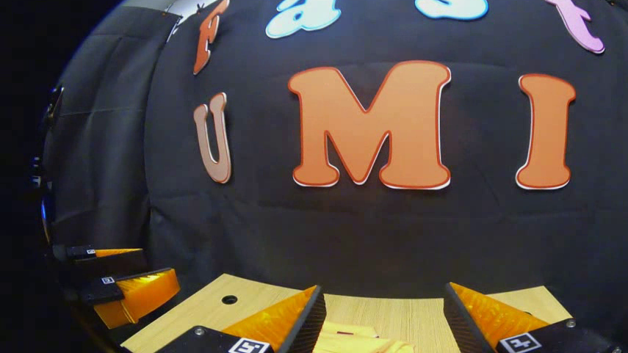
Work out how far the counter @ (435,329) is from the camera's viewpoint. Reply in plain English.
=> I'd say 14.9 inches.
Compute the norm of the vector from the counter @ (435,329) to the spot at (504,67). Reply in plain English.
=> The distance is about 27.5 inches.
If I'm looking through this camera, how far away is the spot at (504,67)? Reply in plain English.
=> I'd estimate 12.7 inches.
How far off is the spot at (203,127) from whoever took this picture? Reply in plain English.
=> 26.5 inches from the camera.
